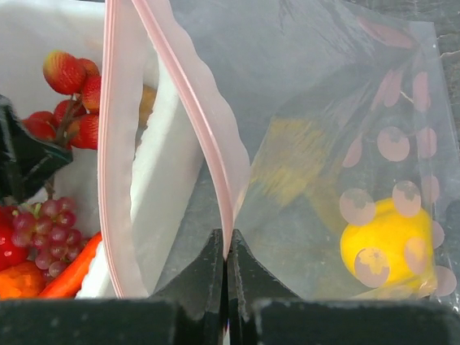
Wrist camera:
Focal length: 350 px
Operator: A person stands in front of the camera, facing it. Which of their hands, right or left, is farther from the carrot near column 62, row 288?
Robot: Left
Operator: Rotating the image by a half turn, which half holds the carrot, left or right?
Robot: Right
Operator: Going by the picture, should the peach-coloured fruit near column 62, row 68 be shifted left or right to make it less off-centre?
Robot: Right
